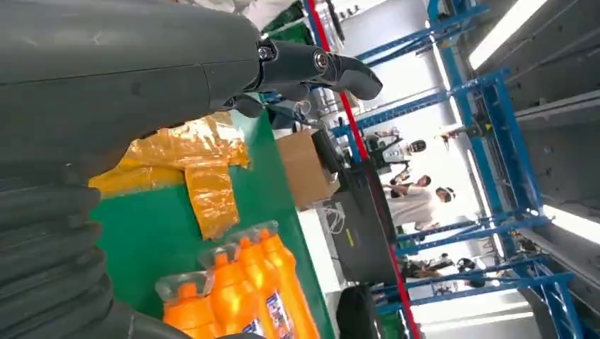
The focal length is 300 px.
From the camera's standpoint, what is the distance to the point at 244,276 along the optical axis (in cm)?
45.7

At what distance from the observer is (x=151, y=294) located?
13.96 inches

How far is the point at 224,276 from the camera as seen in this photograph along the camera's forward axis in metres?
0.421

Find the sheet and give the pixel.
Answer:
(198,162)

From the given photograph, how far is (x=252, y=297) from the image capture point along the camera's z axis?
1.431ft

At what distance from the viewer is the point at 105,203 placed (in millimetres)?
336

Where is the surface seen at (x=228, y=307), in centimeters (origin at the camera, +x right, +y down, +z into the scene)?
(-10.0, 17.9, 39.5)

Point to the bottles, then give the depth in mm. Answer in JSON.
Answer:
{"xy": [241, 289], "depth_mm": 425}

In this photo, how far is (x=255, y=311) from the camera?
43.5 centimetres

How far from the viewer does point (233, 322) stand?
0.387 m

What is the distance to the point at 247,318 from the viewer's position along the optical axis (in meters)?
0.411
